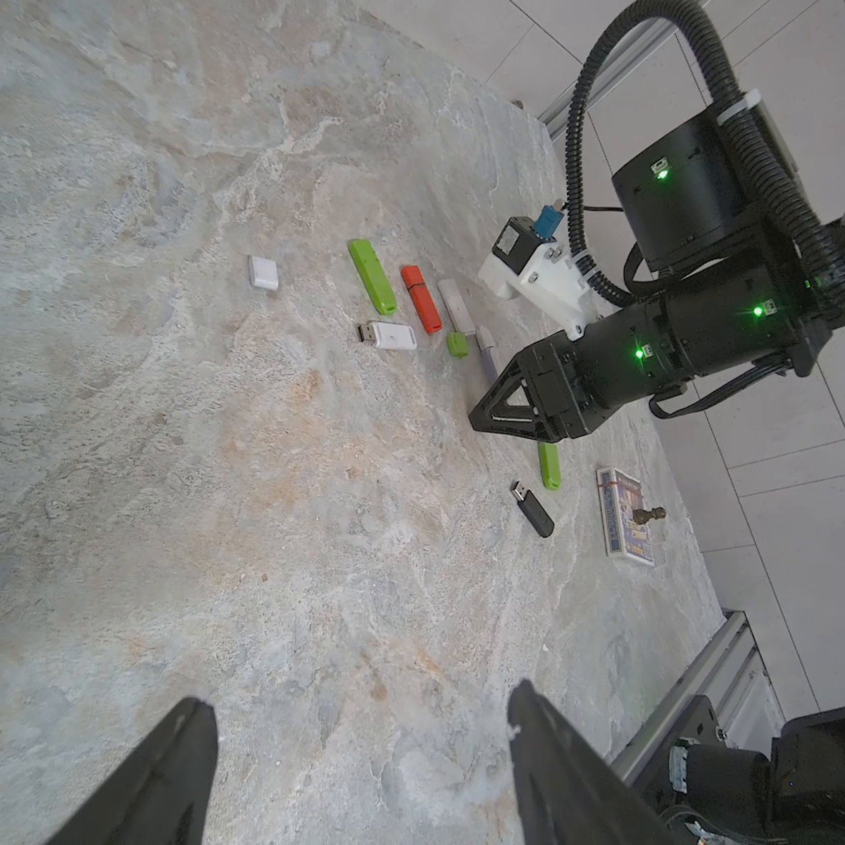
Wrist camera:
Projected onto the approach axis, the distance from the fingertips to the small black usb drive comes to 0.27 meters.
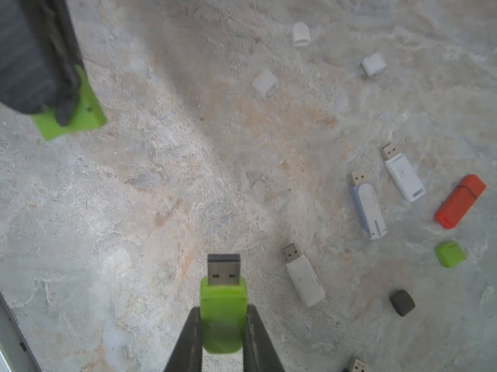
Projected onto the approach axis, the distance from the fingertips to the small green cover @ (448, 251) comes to 0.09 meters.
